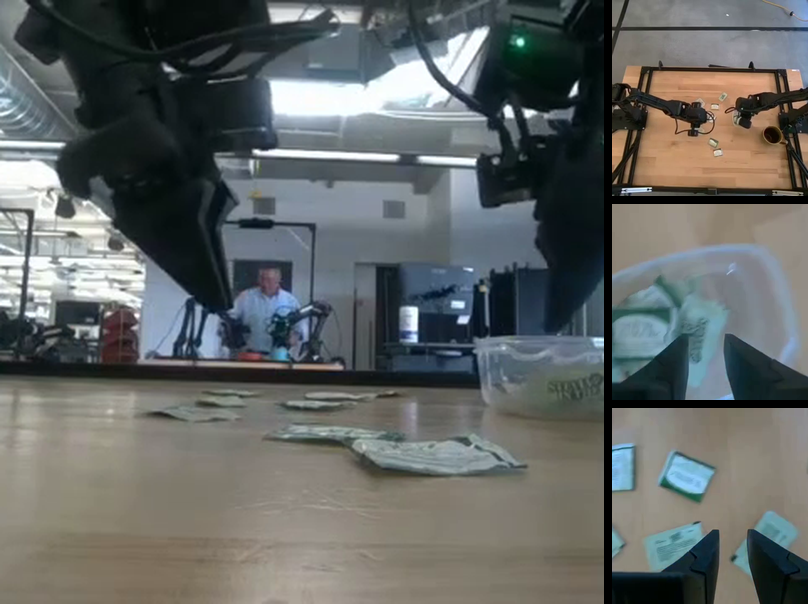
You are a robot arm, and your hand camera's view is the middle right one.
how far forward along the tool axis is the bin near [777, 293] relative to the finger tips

6.8 cm

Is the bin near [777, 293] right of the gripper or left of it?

right

